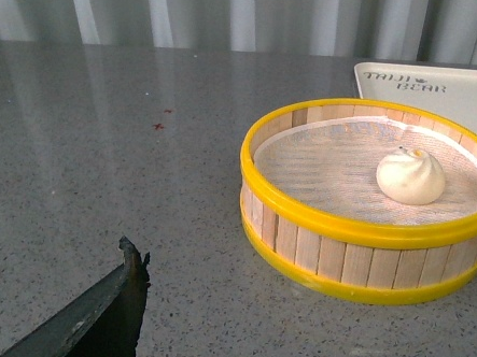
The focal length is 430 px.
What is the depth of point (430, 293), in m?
0.30
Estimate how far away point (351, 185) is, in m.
0.37
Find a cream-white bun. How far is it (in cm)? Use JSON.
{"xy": [410, 176], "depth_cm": 34.7}
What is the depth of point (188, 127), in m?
0.52
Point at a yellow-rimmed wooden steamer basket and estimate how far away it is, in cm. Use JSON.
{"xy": [370, 261], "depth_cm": 27.9}
